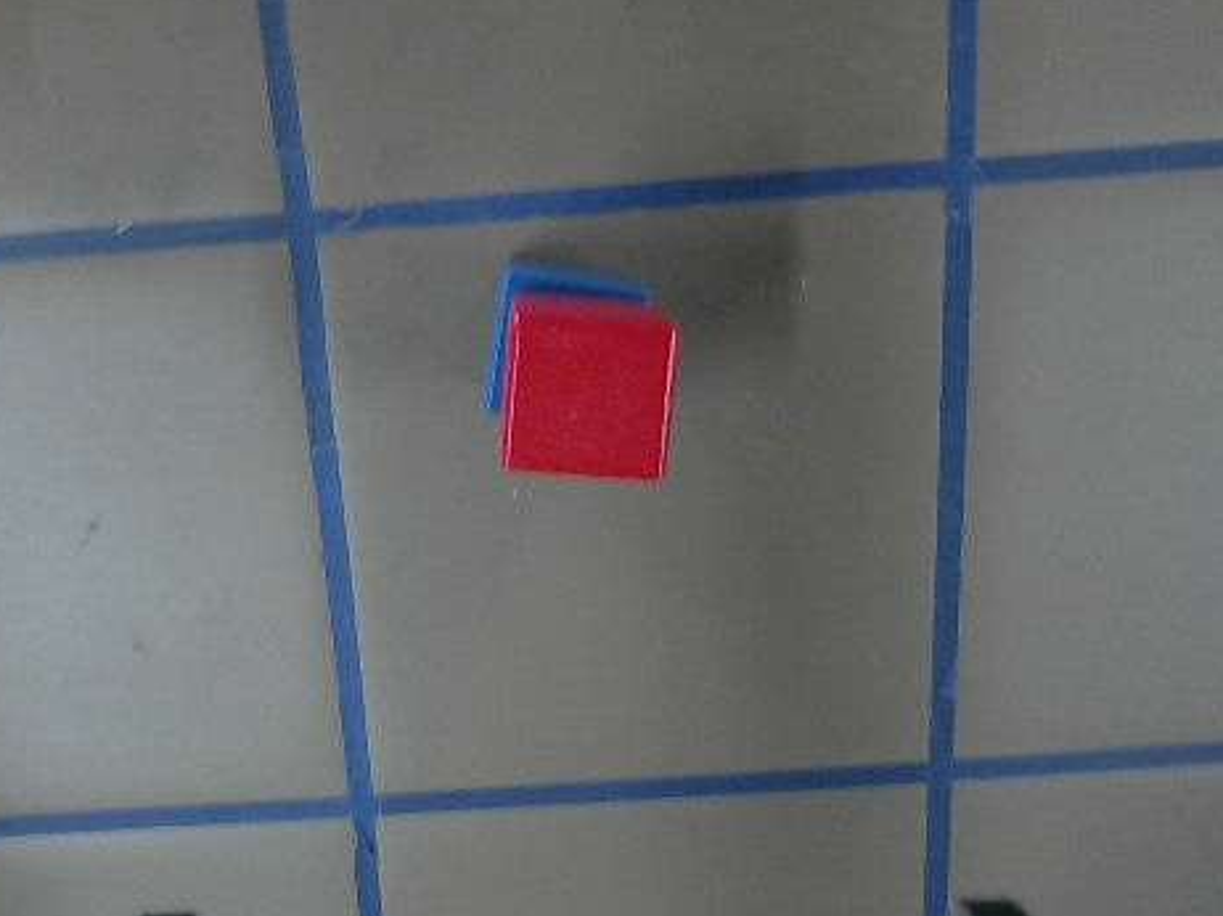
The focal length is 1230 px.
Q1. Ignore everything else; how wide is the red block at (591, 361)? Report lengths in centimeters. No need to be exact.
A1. I'd estimate 5 centimeters.

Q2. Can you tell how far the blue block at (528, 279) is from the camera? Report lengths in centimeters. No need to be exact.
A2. Approximately 40 centimeters.

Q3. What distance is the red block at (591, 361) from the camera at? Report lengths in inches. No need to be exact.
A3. 14 inches or so.

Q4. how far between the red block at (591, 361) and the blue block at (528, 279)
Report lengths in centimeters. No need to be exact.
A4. 6 centimeters or so.

